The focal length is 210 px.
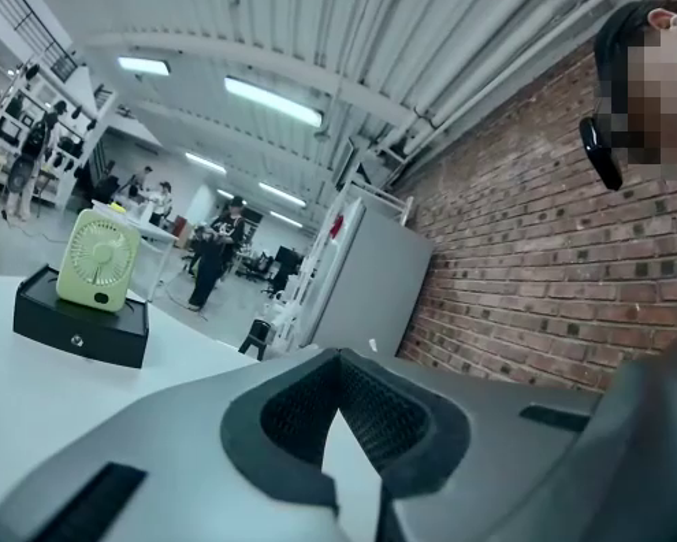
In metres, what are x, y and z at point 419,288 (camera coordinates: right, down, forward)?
(0.469, 0.105, 1.168)

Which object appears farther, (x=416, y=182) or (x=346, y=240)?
(x=416, y=182)

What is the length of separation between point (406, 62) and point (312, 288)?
199.3cm

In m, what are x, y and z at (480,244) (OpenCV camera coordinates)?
(0.716, -0.120, 0.919)

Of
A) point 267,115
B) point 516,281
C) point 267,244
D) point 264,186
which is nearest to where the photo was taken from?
point 516,281

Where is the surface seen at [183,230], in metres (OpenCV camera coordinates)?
(-4.304, -1.036, 4.869)

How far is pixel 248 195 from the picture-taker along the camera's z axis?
421.2 centimetres

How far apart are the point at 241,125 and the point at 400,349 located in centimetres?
397.5

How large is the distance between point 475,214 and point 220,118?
13.453 feet

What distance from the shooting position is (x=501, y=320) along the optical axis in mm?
683

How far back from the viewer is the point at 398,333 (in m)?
1.141

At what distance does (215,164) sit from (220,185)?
52.9cm

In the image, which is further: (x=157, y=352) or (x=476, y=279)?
(x=476, y=279)

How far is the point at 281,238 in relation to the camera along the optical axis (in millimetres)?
4591

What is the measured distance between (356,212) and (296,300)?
0.836m

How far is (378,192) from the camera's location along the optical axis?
5.682ft

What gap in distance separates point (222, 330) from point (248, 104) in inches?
123.90

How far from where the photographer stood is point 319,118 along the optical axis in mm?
1753

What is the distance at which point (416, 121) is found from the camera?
1.394m

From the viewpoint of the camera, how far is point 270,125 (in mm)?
2676

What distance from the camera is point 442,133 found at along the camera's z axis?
5.236 feet

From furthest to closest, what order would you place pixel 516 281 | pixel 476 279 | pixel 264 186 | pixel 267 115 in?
pixel 264 186, pixel 267 115, pixel 476 279, pixel 516 281

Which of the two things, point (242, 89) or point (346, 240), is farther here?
point (242, 89)
